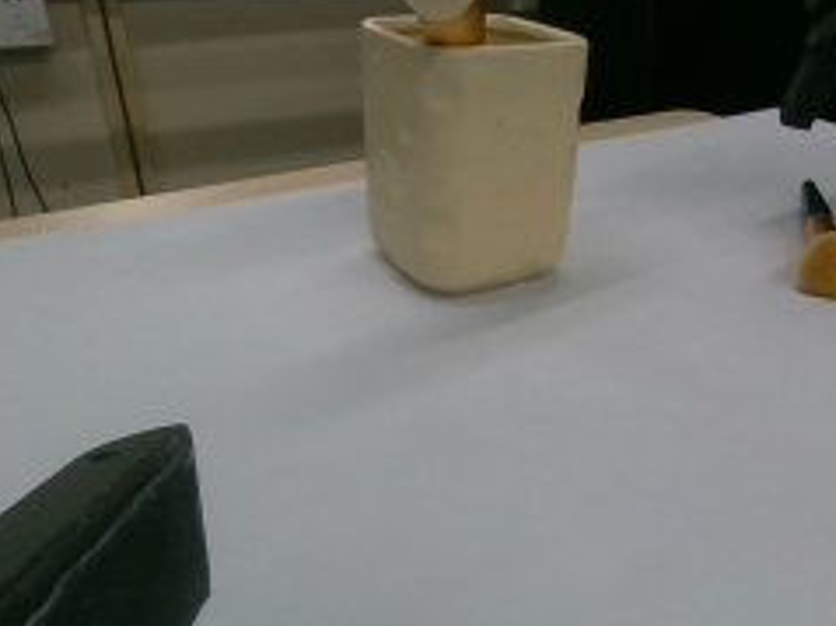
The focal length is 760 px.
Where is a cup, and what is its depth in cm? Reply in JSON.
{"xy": [473, 148], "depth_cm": 31.3}
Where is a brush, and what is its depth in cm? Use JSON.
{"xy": [827, 253], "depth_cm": 37.0}
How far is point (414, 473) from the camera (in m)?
0.251
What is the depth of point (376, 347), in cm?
31.7
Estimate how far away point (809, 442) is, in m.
0.274
